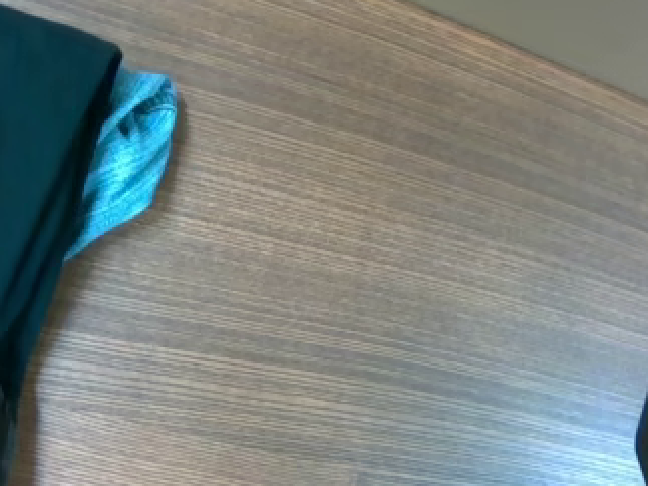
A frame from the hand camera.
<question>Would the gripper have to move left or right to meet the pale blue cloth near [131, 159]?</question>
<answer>left</answer>
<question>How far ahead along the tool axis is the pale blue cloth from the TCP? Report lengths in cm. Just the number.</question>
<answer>21.3</answer>
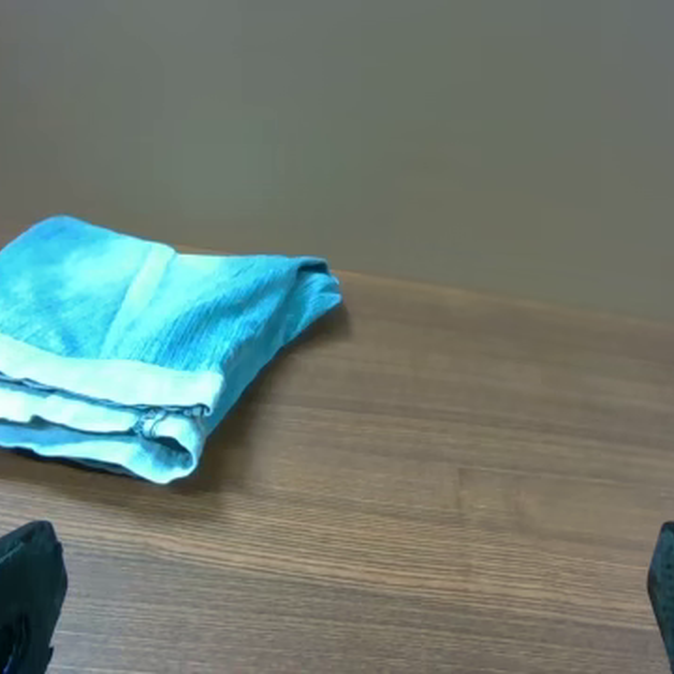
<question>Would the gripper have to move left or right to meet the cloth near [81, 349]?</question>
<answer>left</answer>
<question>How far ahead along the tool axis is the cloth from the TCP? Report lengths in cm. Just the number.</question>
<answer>24.3</answer>
